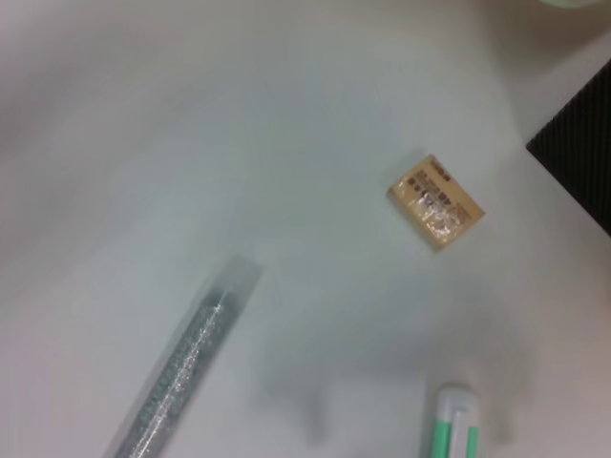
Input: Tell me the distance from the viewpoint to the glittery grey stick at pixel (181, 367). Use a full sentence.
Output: The scene depth at the glittery grey stick at pixel (181, 367) is 8.5 inches.
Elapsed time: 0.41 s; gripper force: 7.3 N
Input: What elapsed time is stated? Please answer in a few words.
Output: 0.41 s
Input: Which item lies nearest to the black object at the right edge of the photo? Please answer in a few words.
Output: The small printed rectangular item
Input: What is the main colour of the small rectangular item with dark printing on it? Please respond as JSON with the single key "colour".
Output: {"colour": "tan"}
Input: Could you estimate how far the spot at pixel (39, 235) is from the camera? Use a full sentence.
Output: Seen from the camera, the spot at pixel (39, 235) lies at a depth of 9.3 inches.
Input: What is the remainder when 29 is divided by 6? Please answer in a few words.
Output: The remainder is 5
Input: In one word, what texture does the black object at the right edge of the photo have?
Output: Ribbed
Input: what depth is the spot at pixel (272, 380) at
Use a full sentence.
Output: From where the picture was taken, the spot at pixel (272, 380) is about 8.8 inches away.
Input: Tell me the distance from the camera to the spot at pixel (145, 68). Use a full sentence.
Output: From the lens, the spot at pixel (145, 68) is about 9.8 inches away.
